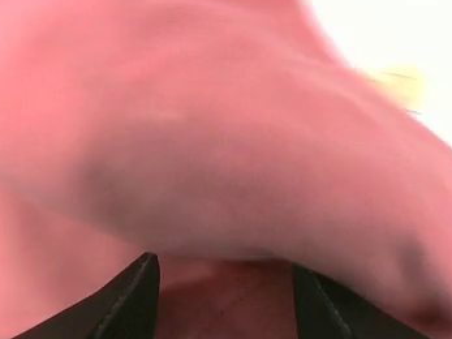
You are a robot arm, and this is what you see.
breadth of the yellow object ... 13 millimetres.
